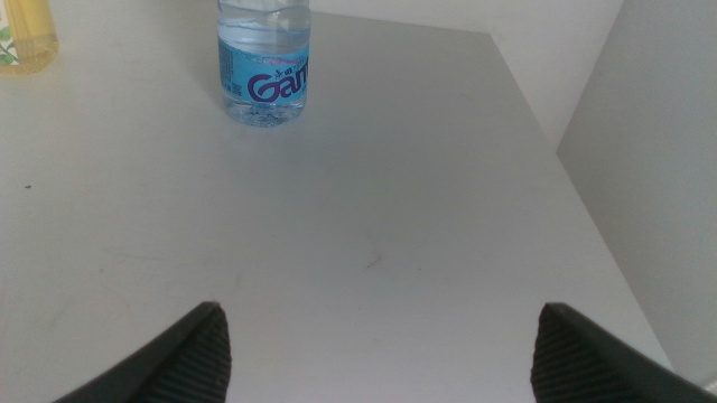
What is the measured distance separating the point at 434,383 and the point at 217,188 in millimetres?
184

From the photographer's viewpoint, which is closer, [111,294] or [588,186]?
[111,294]

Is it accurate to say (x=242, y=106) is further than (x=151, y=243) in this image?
Yes

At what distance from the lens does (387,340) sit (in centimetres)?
25.5

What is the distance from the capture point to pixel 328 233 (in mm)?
312

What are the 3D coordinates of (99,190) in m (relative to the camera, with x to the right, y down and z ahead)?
(-0.157, -0.009, 0.317)

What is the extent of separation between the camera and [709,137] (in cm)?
44.2

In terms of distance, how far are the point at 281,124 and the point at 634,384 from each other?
351 mm

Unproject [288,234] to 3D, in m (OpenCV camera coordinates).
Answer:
(-0.038, 0.018, 0.306)

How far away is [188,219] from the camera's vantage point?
0.306 m

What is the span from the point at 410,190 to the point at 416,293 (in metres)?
0.096

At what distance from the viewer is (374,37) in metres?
0.575

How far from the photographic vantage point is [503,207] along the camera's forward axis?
0.355 metres

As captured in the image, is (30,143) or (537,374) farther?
(30,143)

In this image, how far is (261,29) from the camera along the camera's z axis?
34.4 centimetres

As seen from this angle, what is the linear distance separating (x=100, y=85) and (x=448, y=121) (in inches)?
11.52

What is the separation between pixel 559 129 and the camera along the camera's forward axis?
712 mm
